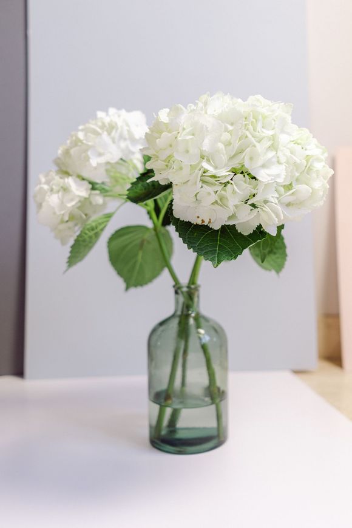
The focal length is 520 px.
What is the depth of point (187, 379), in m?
0.811
